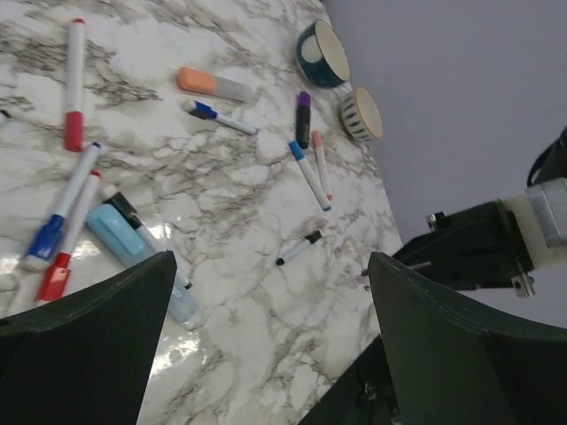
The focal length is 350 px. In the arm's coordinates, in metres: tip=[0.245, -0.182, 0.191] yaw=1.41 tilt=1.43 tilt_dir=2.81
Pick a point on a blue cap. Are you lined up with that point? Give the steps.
Blue cap: at (48, 238)
Going straight down, the gripper lands at: (92, 314)
Gap right in the picture ~ -0.045 m
Gap up in the picture ~ 0.042 m
Picture right, in the arm's axes = (cos(yaw), sin(yaw)) = (cos(1.41), sin(1.41)) = (0.160, 0.987)
Picture up, in the arm's axes = (-sin(yaw), cos(yaw)) = (-0.987, 0.160)
Move = gap right * picture right + gap up * picture up = -0.045 * (0.160, 0.987) + 0.042 * (-0.987, 0.160) = (-0.049, -0.038) m
Goal = tip + move = (0.245, -0.182) + (-0.049, -0.038) = (0.196, -0.220) m
Length of the move = sqrt((-0.049)**2 + (-0.038)**2) = 0.062 m
Lined up (within 0.02 m)? 0.062 >= 0.02, so no
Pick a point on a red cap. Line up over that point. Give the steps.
Red cap: at (54, 282)
Going straight down, the gripper lands at: (92, 314)
Gap right in the picture ~ -0.034 m
Gap up in the picture ~ 0.014 m
Picture right, in the arm's axes = (cos(yaw), sin(yaw)) = (cos(1.41), sin(1.41)) = (0.160, 0.987)
Picture up, in the arm's axes = (-sin(yaw), cos(yaw)) = (-0.987, 0.160)
Move = gap right * picture right + gap up * picture up = -0.034 * (0.160, 0.987) + 0.014 * (-0.987, 0.160) = (-0.019, -0.031) m
Goal = tip + move = (0.245, -0.182) + (-0.019, -0.031) = (0.226, -0.213) m
Length of the move = sqrt((-0.019)**2 + (-0.031)**2) = 0.036 m
Lined up to begin with (within 0.02 m)? 0.036 >= 0.02, so no
